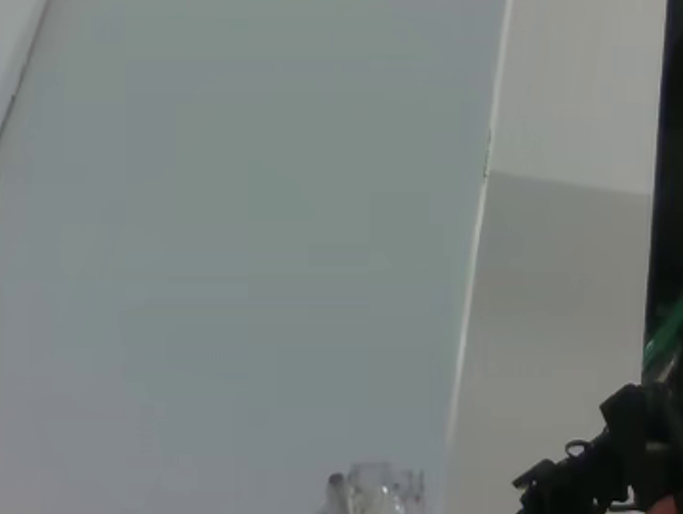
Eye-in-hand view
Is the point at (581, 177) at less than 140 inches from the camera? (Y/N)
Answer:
Y
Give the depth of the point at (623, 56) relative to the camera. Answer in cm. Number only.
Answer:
229.2
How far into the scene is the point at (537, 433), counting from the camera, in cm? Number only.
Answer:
199.9
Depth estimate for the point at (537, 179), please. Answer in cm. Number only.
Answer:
218.7
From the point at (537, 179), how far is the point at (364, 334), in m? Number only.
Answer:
1.401
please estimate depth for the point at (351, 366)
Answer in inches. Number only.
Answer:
32.8
